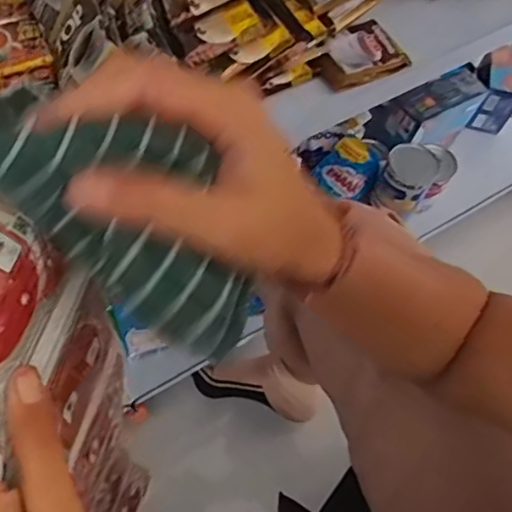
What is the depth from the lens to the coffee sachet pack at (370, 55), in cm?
58.9
